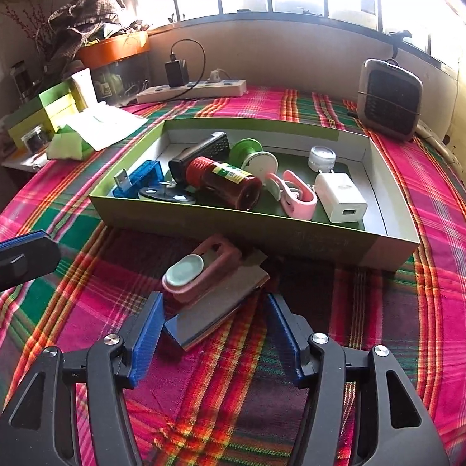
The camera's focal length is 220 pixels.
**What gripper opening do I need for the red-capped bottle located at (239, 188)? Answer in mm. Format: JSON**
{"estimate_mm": 24}

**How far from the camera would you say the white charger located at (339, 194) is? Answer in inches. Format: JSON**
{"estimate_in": 5.7}

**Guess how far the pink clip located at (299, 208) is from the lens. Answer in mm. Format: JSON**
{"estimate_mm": 149}

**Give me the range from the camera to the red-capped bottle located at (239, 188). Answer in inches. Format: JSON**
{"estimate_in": 5.7}

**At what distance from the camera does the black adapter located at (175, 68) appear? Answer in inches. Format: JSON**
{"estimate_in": 15.0}

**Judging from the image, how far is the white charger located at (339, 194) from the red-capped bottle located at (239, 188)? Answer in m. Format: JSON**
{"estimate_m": 0.077}

